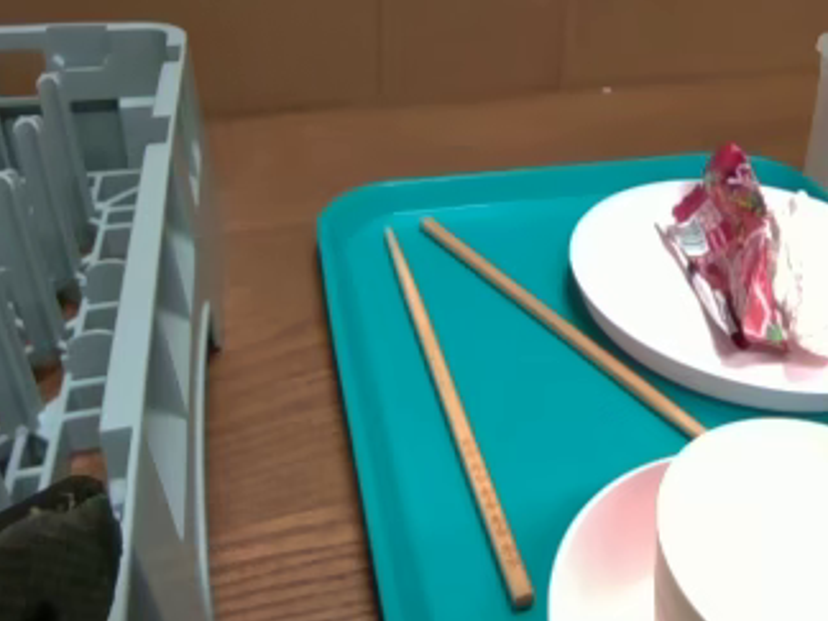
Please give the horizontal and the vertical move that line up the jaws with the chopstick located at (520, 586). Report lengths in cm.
right by 0.1 / down by 15.0
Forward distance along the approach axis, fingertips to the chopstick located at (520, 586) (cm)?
12.0
